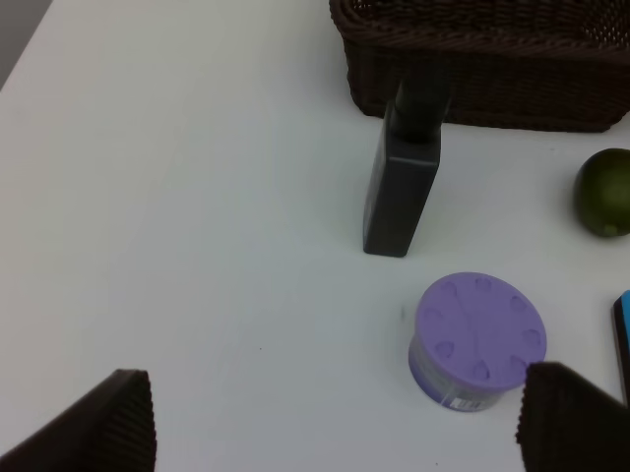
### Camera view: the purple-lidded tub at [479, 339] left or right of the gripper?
right

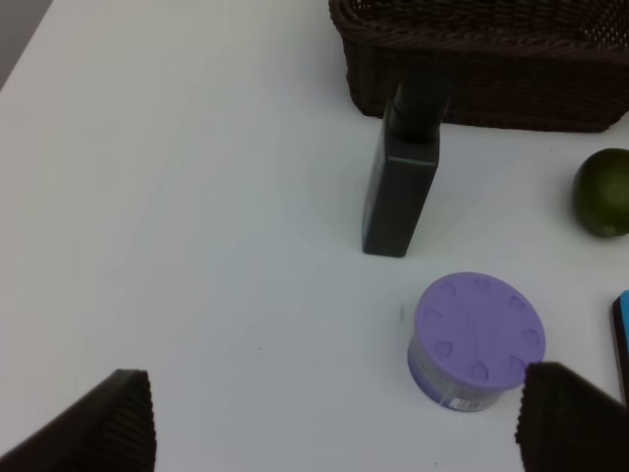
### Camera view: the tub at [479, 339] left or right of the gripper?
right

